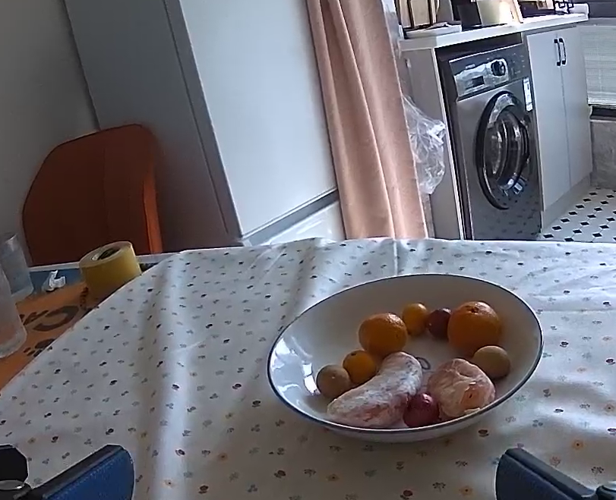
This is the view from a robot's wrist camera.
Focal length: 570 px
Question: How far away from the viewer does pixel (285, 89) sit? No need to be exact. Say it as you would aloud.
Answer: one hundred thirty centimetres

Question: How far away from the viewer does pixel (458, 453) sit? No need to be exact. Say it as you would aloud.
Answer: thirty-four centimetres

Question: How far away from the viewer does pixel (54, 287) sit? No need to be exact. Say it as you would aloud.
Answer: eighty centimetres

Question: How far away from the viewer does pixel (33, 167) sit? No need to be exact. Say it as you would aloud.
Answer: one hundred forty-two centimetres

